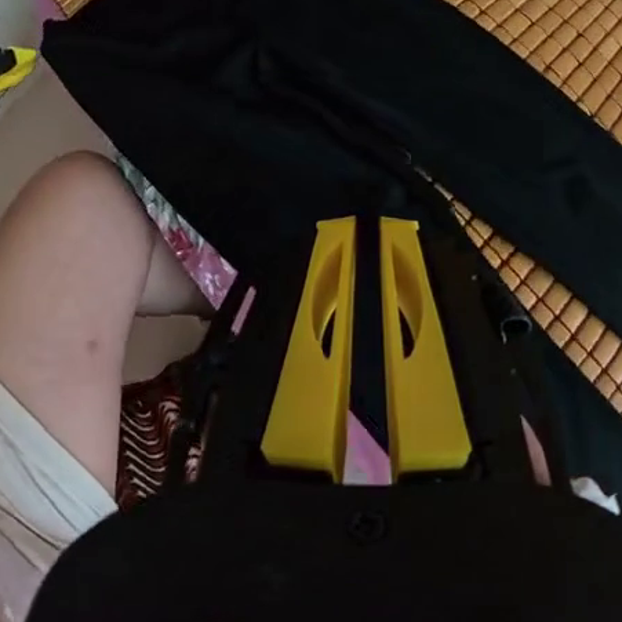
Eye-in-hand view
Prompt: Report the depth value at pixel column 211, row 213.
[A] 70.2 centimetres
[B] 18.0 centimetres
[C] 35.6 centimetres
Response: [C]

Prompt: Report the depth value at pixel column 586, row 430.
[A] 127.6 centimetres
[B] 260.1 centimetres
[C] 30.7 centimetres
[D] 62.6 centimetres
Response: [C]

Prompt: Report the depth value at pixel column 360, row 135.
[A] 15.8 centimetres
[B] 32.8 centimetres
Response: [B]

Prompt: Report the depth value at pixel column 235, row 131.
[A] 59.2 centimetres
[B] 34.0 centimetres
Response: [B]

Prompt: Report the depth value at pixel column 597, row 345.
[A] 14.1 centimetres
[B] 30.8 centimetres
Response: [B]

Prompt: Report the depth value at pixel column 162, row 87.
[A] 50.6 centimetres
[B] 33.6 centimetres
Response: [B]

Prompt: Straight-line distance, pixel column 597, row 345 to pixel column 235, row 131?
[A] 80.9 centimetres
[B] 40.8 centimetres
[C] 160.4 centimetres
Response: [B]

